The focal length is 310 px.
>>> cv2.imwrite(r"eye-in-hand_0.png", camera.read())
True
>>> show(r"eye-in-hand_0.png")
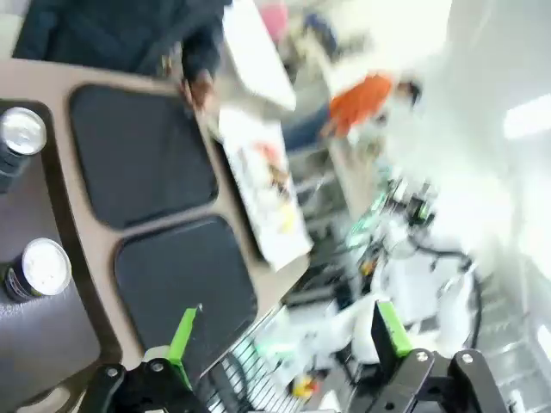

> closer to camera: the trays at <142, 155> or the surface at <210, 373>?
The trays at <142, 155>
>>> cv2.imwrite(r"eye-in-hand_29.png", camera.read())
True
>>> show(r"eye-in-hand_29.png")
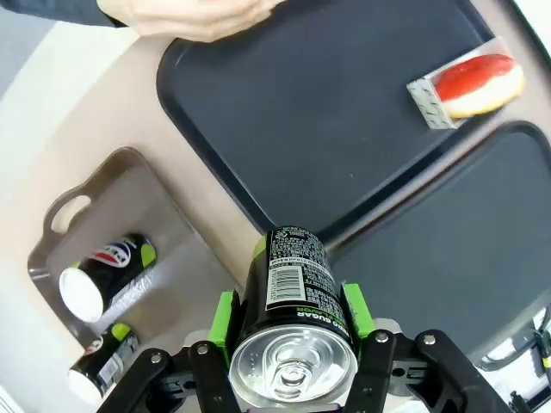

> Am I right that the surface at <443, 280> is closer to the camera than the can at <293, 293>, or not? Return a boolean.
False
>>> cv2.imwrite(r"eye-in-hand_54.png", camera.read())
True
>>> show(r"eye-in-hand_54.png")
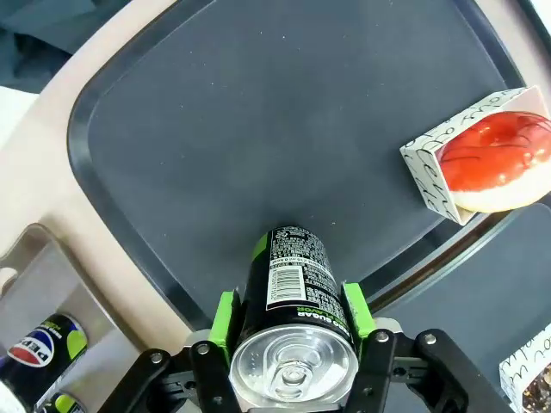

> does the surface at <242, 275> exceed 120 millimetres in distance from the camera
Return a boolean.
True
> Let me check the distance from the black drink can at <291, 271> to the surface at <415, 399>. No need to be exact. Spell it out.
Two hundred fifty-six millimetres
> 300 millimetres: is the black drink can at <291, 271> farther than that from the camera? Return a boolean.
False
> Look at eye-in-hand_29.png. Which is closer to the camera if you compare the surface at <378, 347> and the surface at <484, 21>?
The surface at <378, 347>
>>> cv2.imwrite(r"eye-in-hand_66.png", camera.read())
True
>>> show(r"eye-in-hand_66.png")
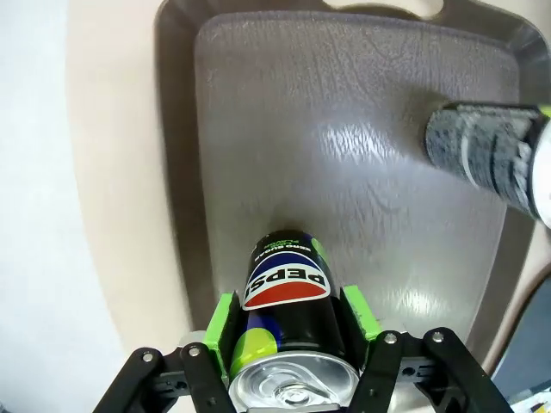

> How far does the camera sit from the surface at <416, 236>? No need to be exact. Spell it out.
Two hundred twenty-five millimetres
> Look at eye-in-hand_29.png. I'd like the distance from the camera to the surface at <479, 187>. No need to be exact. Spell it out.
Two hundred ninety-four millimetres
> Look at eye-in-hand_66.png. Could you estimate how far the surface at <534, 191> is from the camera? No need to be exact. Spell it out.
Ninety-one millimetres
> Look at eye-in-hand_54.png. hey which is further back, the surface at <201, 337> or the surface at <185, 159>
The surface at <185, 159>
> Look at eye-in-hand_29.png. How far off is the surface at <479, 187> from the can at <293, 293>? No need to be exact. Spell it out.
Two hundred eighty-eight millimetres
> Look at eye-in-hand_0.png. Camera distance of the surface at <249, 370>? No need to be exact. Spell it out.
Eight hundred twenty-seven millimetres
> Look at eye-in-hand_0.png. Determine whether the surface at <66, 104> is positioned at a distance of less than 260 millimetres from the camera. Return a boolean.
False
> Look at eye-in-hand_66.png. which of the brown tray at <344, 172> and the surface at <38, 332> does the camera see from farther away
The surface at <38, 332>
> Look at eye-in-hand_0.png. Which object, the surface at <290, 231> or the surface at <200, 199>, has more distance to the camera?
The surface at <290, 231>
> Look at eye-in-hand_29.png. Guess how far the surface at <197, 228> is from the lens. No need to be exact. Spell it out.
Three hundred thirty-five millimetres
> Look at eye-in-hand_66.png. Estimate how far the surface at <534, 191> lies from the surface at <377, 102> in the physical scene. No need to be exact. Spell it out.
One hundred twenty-four millimetres
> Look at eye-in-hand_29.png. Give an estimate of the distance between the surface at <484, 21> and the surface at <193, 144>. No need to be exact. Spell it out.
Three hundred fifty-seven millimetres
